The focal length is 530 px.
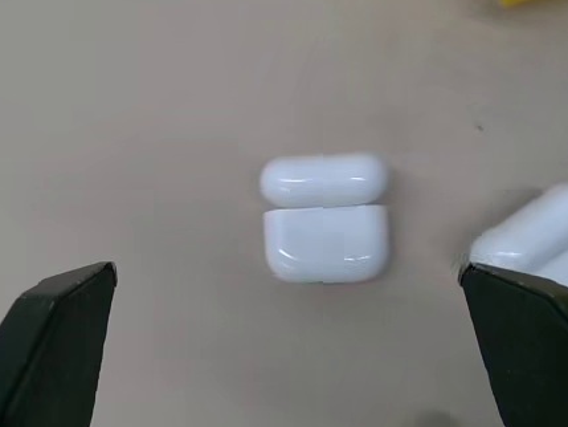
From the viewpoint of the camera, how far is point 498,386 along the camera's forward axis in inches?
3.57

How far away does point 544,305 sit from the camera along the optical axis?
0.262ft

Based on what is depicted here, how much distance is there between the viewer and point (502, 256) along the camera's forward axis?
0.172 meters

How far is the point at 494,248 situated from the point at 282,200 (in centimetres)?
7.2

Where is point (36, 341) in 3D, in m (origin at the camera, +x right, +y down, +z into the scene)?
(-0.032, 0.016, 0.063)

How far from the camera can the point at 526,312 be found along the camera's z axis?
8.4 cm

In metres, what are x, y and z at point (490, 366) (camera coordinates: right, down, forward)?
(0.037, 0.027, 0.094)

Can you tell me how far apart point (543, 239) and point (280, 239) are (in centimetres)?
8.6

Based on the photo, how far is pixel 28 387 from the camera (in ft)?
0.193

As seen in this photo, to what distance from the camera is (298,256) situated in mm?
186

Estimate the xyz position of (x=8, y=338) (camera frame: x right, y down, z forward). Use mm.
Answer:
(-36, 16, 64)

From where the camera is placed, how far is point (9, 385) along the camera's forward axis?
0.187 ft

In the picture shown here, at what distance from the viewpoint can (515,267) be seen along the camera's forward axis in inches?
6.75

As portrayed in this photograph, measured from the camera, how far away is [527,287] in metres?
0.085
